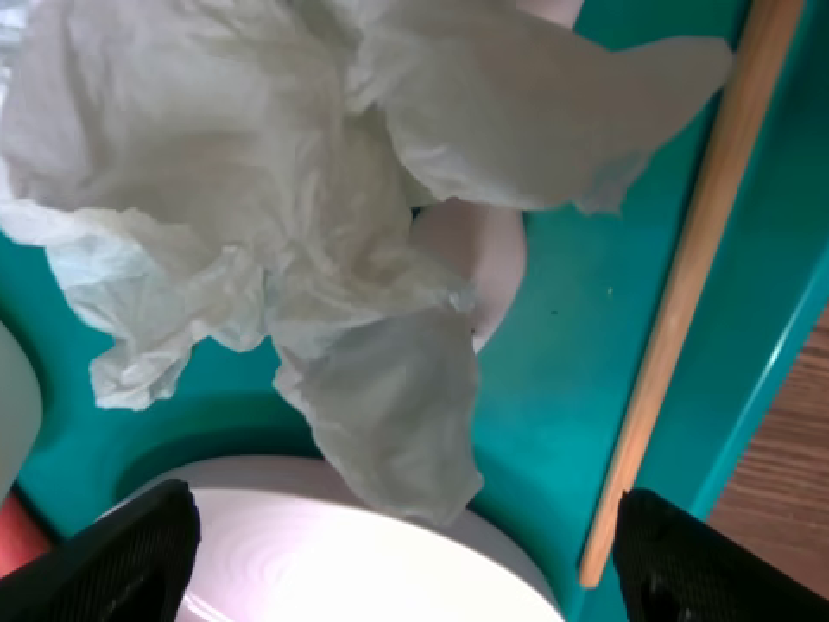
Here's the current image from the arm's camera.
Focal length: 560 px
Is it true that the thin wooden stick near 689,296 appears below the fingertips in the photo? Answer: no
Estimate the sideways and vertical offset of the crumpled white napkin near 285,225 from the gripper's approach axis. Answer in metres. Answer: 0.018 m left; 0.045 m up
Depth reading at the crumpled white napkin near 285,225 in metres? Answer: 0.089 m
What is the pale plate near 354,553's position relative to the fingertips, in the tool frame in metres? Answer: 0.019 m left; 0.100 m down; 0.076 m forward
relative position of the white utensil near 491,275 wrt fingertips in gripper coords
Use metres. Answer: 0.018 m right; 0.028 m up; 0.036 m forward
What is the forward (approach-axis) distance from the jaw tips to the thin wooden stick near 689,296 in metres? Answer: 0.037 m
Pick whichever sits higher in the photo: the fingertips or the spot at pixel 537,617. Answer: the fingertips
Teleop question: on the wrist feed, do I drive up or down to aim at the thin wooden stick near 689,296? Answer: up
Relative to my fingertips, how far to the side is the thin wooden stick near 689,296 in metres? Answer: 0.061 m right
